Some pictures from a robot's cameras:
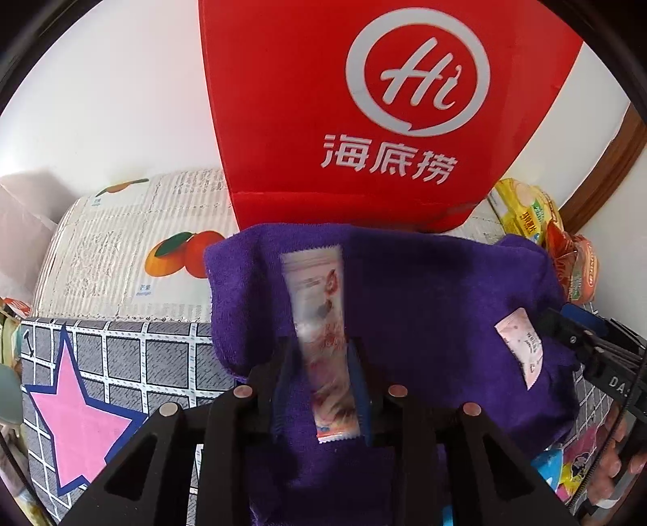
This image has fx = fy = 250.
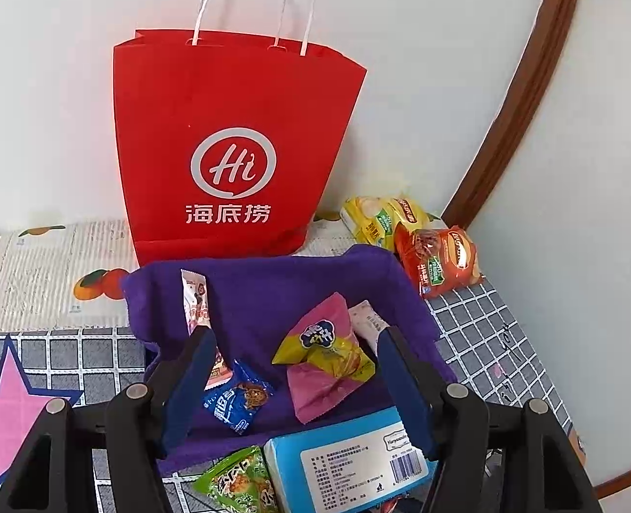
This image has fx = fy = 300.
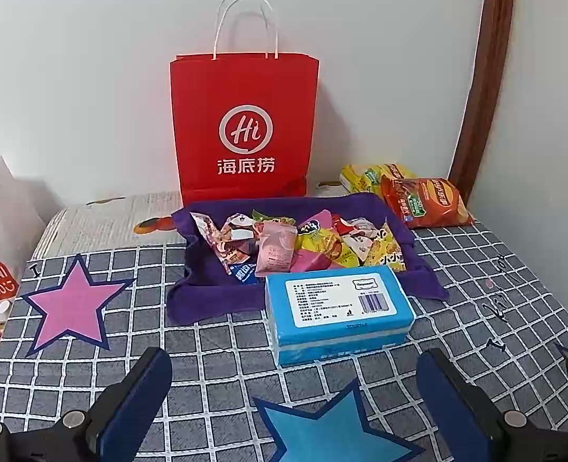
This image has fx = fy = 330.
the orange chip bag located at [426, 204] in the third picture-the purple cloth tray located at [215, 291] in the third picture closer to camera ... The purple cloth tray.
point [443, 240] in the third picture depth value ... 0.554 m.
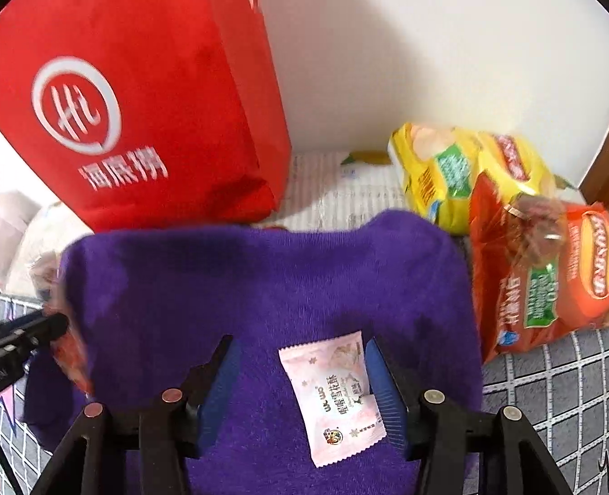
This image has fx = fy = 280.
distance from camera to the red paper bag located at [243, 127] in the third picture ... 0.496 m.
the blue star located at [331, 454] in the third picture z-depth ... 0.247 m.
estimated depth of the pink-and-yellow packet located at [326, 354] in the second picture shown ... 0.286 m.
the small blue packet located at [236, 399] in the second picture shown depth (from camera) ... 0.253 m.
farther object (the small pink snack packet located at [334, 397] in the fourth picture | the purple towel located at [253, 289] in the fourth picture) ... The purple towel.
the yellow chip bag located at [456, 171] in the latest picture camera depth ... 0.181 m.
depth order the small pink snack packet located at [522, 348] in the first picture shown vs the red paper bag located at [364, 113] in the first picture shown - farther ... The small pink snack packet.
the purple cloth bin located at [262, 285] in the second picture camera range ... 0.364 m.
